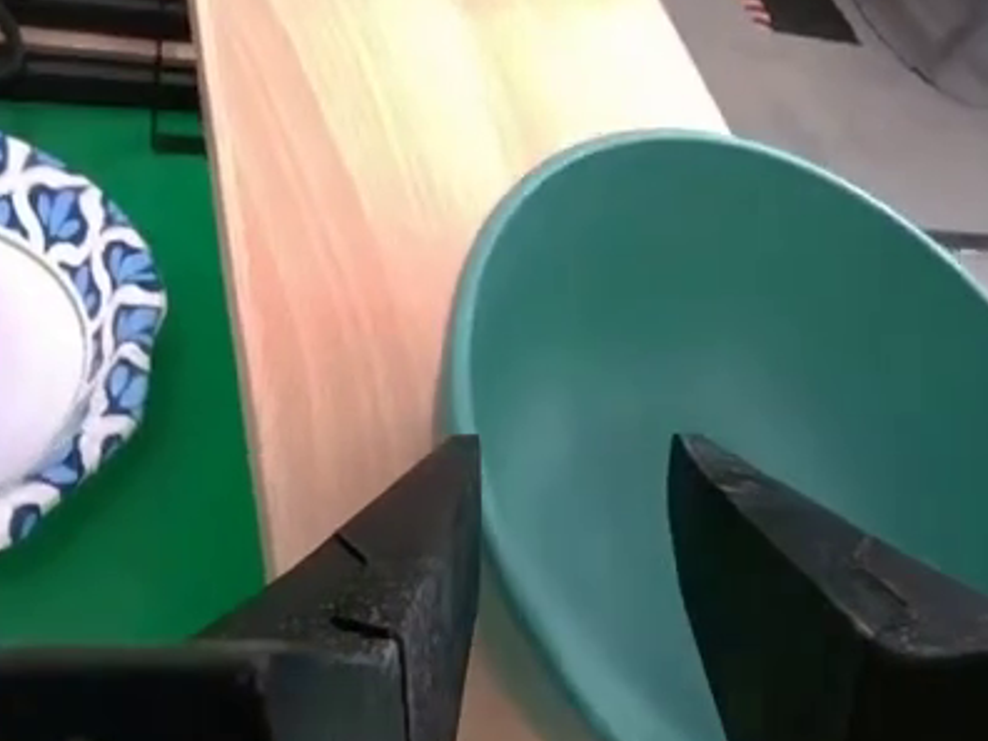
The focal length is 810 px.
Query: Find the dark green bowl. Give the pixel, then the depth in cm.
Result: (797, 395), 19.9 cm
